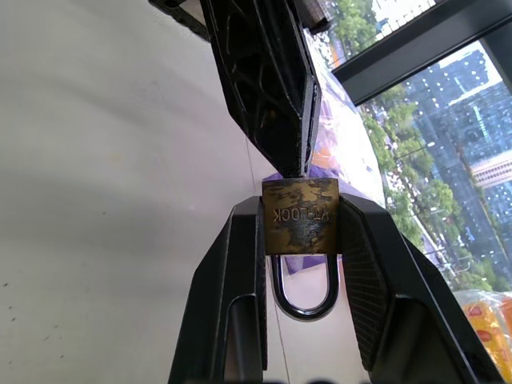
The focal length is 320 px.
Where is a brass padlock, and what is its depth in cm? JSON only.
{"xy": [300, 217], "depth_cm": 9.4}
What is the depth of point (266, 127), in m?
0.10
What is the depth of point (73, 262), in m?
0.18
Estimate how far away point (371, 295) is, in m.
0.07
